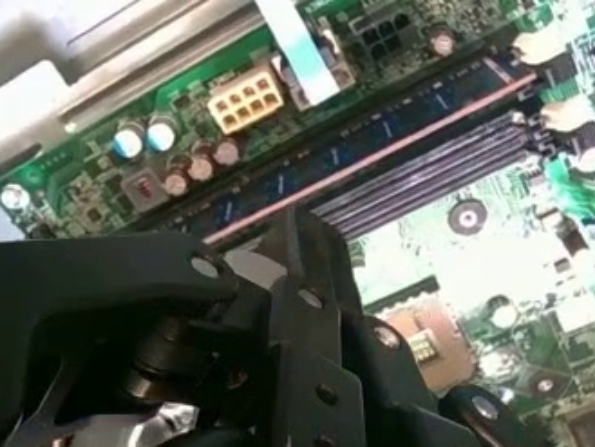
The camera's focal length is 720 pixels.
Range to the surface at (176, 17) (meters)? around 0.207 m
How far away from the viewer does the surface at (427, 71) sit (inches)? around 7.9 in
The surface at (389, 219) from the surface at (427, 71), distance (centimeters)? around 4.5 cm
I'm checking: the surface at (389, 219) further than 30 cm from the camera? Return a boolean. false
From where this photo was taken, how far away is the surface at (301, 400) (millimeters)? around 87 mm
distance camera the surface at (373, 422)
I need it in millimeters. around 103 mm
